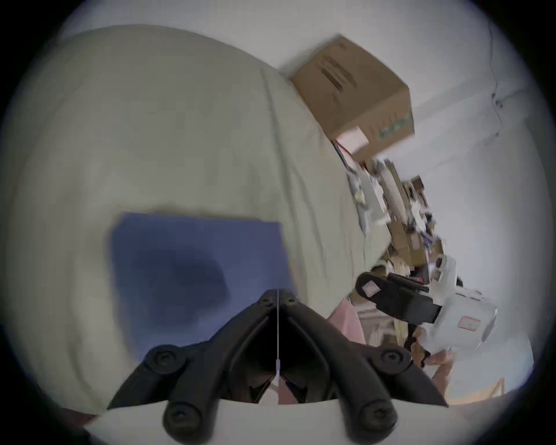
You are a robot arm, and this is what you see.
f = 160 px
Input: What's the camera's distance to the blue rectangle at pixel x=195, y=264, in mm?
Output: About 163 millimetres.
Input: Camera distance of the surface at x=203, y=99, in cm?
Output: About 26.2 centimetres.
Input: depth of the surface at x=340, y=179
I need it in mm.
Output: About 599 millimetres.
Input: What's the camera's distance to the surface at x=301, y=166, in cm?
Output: About 41.6 centimetres.
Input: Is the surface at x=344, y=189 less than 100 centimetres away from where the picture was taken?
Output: Yes.
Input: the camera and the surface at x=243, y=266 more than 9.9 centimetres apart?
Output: Yes.
